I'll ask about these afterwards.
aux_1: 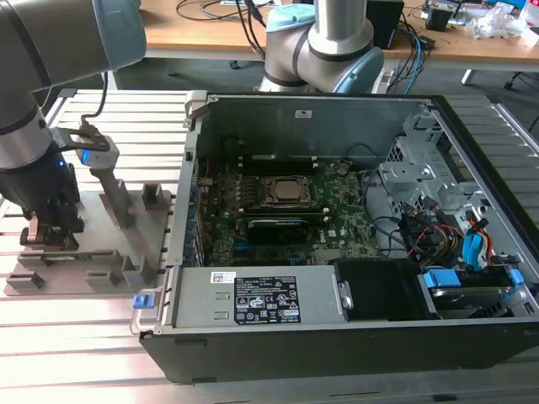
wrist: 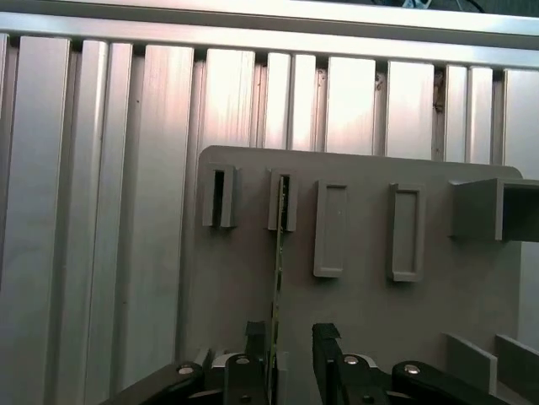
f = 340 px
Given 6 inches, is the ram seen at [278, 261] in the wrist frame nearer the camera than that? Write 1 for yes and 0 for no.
0
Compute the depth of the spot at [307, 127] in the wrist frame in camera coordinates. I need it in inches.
I'd say 8.5 inches.
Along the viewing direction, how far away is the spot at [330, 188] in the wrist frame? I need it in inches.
Depth: 7.8 inches.
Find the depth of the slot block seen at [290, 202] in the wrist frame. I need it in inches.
Roughly 7.3 inches from the viewpoint.
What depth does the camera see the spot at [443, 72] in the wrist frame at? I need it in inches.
Around 8.8 inches.
